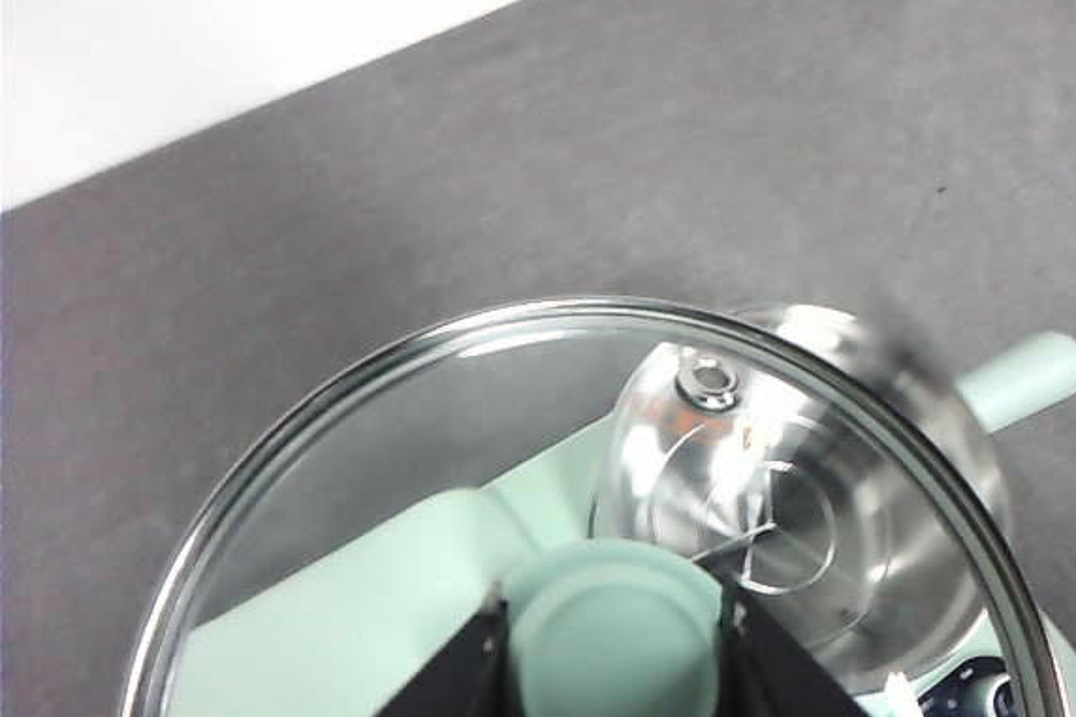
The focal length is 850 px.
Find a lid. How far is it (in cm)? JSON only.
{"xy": [553, 492], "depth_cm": 39.3}
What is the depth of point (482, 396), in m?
0.47
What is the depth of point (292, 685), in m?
0.33
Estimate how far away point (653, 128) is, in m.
0.57
